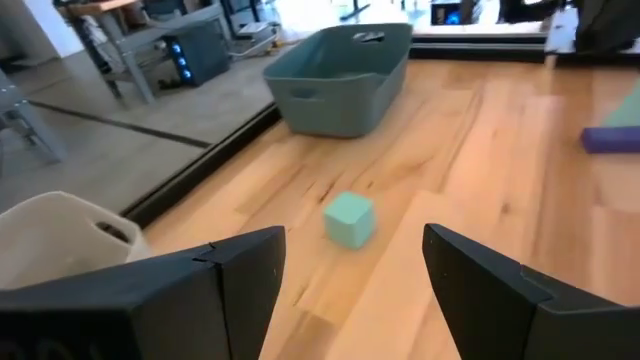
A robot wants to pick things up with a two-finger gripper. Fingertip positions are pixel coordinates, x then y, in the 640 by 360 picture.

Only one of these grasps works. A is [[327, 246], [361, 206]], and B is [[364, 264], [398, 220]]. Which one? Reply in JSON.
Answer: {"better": "A", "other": "slips"}

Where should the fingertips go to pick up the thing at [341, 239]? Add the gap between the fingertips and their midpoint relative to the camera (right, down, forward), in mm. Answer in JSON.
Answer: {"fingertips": [[320, 258], [373, 199]], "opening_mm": 76, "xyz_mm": [21, 35, 269]}

